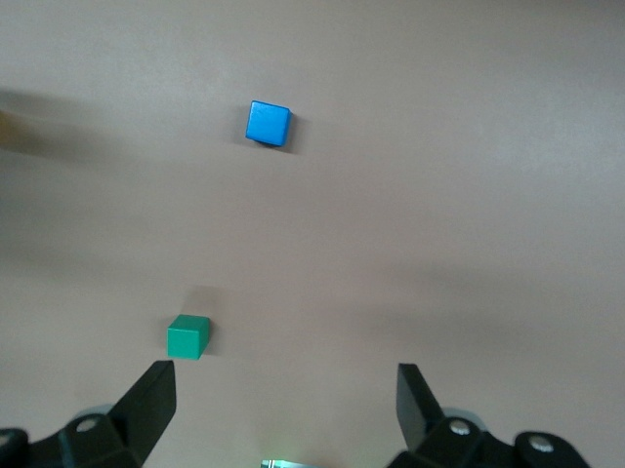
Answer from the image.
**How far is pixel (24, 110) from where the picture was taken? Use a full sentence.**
The distance between the lens and pixel (24, 110) is 54.6 cm.

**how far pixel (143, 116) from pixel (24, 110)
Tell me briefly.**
Straight-line distance, pixel (143, 116) to pixel (24, 110): 17.3 cm.

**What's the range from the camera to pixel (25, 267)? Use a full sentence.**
From where the picture was taken, pixel (25, 267) is about 59.6 cm away.

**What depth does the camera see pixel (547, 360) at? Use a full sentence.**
The range from the camera to pixel (547, 360) is 61.7 cm.

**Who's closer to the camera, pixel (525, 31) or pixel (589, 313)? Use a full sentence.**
Between pixel (525, 31) and pixel (589, 313), the one more in the foreground is pixel (525, 31).

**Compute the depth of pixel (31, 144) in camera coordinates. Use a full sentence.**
Looking through the camera, pixel (31, 144) is about 55.6 cm away.

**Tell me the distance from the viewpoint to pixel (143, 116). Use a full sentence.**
The depth of pixel (143, 116) is 54.6 cm.

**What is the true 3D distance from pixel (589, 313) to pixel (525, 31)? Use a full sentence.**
Going straight from pixel (589, 313) to pixel (525, 31) covers 44.1 cm.

